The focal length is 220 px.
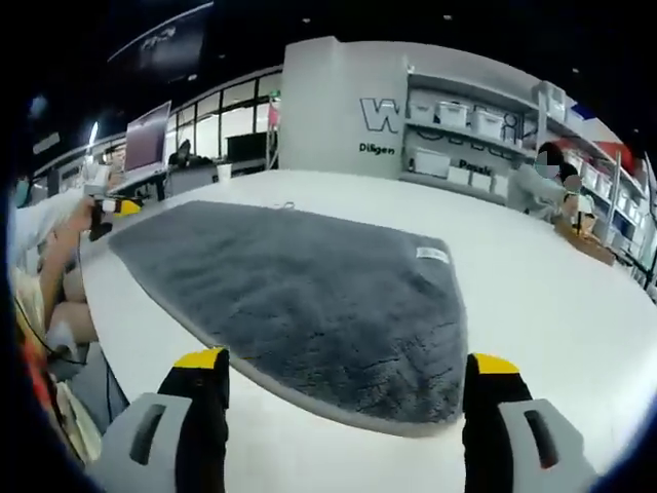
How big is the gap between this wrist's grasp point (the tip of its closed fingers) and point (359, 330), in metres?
0.052

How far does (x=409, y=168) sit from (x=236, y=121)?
11.626 feet

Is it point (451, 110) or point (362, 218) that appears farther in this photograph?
point (451, 110)

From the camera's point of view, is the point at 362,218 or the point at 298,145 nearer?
the point at 362,218

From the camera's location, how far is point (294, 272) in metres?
0.252

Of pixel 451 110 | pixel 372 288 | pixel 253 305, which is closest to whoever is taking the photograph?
pixel 253 305

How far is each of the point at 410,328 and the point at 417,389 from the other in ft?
0.207

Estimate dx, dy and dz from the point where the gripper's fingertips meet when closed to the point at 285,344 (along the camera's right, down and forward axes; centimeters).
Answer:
(-5.5, 1.6, 3.3)

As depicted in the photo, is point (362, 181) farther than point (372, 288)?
Yes

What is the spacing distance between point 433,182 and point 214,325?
91.03 inches

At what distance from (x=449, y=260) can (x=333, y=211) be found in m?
0.298

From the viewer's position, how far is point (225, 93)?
123.48 inches

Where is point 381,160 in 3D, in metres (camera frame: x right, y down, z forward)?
(0.529, -1.218, 2.558)

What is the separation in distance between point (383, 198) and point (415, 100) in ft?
7.545

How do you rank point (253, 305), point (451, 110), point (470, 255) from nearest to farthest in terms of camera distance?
point (253, 305) → point (470, 255) → point (451, 110)

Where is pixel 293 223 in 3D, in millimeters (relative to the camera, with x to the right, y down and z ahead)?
(-87, -61, 394)

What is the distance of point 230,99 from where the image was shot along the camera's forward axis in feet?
10.410

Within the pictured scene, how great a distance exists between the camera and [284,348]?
0.157 meters

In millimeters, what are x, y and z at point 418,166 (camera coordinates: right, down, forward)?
(847, -964, 2106)

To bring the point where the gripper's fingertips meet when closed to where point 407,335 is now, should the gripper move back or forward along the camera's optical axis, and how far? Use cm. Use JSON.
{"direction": "forward", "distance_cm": 4.6}

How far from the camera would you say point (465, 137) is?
2025mm

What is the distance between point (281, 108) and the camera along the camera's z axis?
97.31 inches

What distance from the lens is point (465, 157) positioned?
7.047 feet

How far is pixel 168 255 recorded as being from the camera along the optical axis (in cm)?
26.8

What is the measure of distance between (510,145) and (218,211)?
238.3 cm

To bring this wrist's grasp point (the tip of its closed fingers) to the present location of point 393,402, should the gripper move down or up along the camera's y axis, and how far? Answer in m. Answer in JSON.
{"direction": "down", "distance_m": 0.043}

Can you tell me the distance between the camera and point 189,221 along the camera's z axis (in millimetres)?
402
